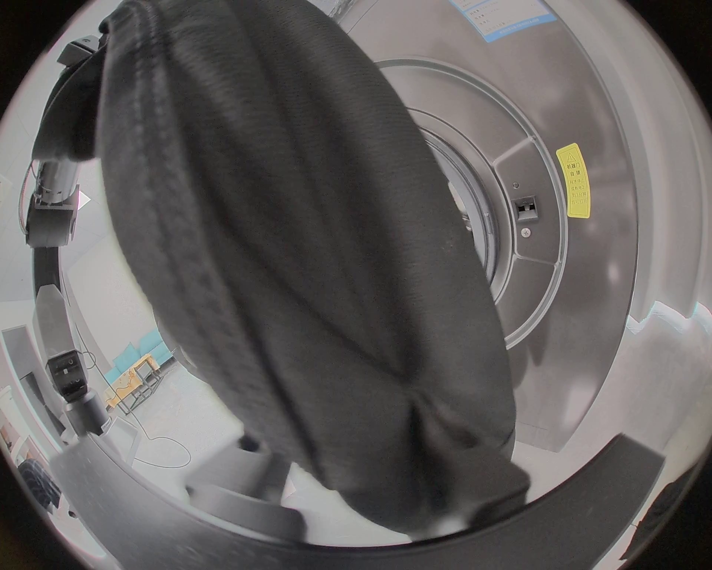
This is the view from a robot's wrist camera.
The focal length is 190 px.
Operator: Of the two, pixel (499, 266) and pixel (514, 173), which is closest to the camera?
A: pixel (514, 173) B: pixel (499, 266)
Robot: A
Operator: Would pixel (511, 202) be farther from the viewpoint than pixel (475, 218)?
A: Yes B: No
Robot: B
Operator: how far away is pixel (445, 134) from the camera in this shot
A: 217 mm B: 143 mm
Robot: B
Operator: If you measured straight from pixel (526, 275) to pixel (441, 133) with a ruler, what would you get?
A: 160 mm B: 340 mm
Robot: A
